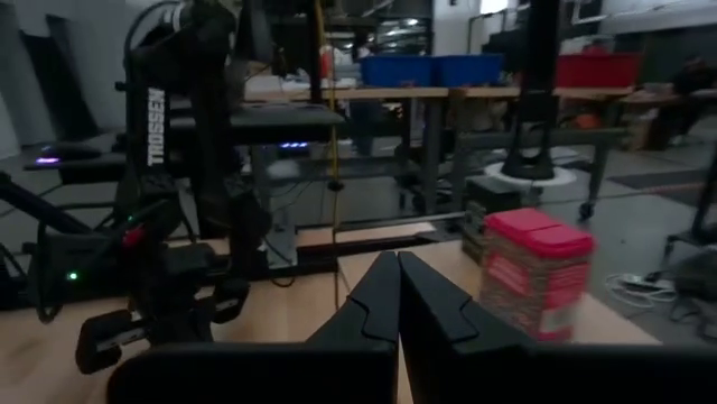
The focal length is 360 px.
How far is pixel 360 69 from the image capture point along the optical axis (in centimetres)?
241.0

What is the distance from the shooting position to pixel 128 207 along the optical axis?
429mm

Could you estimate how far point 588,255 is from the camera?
23.5 centimetres

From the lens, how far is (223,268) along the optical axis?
2.027ft

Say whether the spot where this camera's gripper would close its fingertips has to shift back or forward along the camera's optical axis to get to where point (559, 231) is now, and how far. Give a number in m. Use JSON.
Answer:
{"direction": "forward", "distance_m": 0.133}

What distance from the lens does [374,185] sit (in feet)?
11.707

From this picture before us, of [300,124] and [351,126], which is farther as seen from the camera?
[351,126]

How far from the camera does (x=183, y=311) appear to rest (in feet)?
1.354

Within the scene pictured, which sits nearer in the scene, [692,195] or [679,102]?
[692,195]

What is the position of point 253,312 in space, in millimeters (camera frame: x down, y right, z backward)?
(162, -161, -544)

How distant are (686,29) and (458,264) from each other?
5813 mm

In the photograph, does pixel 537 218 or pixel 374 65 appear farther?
pixel 374 65

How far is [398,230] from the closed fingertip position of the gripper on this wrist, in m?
0.694

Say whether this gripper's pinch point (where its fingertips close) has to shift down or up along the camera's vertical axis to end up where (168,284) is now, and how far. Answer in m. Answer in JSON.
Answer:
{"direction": "down", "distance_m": 0.071}

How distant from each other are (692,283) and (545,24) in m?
1.606

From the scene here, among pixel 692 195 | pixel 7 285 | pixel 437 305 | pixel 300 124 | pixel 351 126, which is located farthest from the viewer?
pixel 692 195

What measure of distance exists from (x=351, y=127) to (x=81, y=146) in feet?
6.898

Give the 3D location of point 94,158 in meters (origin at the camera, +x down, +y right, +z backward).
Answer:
(-0.119, -0.707, -0.956)

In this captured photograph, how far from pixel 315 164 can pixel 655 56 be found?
4.671m

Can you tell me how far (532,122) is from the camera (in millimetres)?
1619

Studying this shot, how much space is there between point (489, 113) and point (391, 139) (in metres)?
0.929

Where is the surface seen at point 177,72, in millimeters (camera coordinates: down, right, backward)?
(-166, -233, -459)

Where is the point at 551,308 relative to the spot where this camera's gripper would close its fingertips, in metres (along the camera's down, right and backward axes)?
(0.050, 0.115, -0.131)

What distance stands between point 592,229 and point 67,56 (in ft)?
17.955

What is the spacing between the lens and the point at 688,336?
156.9cm

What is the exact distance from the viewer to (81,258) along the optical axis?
39.1 centimetres

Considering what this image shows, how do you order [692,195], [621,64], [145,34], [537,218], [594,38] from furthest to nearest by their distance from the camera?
[594,38] → [692,195] → [621,64] → [145,34] → [537,218]
